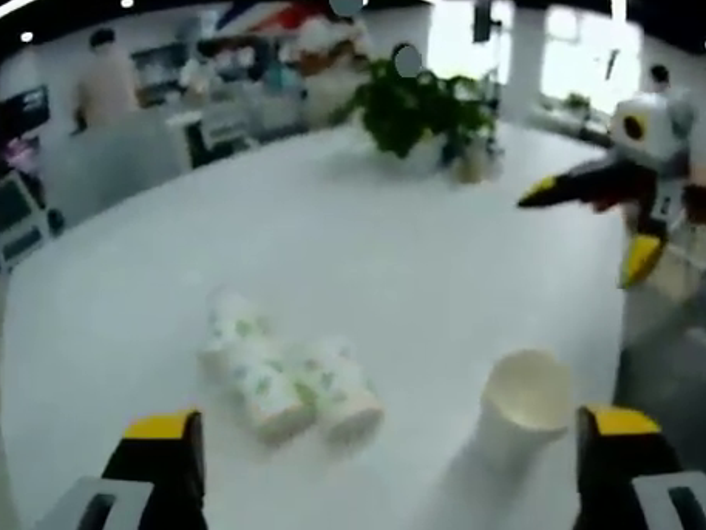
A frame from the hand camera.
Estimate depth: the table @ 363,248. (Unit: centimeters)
I'd estimate 54.3 centimeters.
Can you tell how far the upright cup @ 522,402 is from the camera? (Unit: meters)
Close to 0.183 meters.
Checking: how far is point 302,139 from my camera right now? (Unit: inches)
Approximately 48.0 inches.
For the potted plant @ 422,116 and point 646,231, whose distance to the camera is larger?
The potted plant @ 422,116 is further.
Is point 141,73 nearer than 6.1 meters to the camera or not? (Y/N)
Y
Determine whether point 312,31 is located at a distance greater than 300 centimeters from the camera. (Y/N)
N
